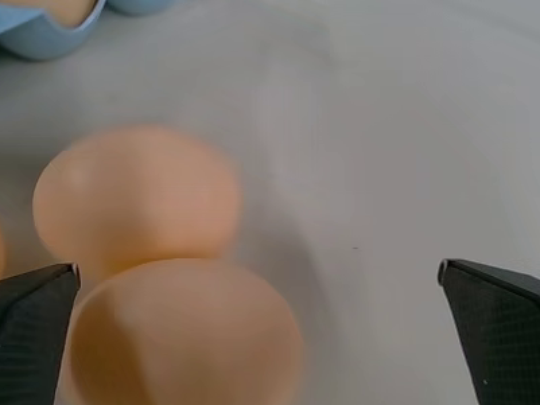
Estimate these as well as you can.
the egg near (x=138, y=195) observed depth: 12 centimeters
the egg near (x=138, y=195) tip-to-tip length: 5 centimeters
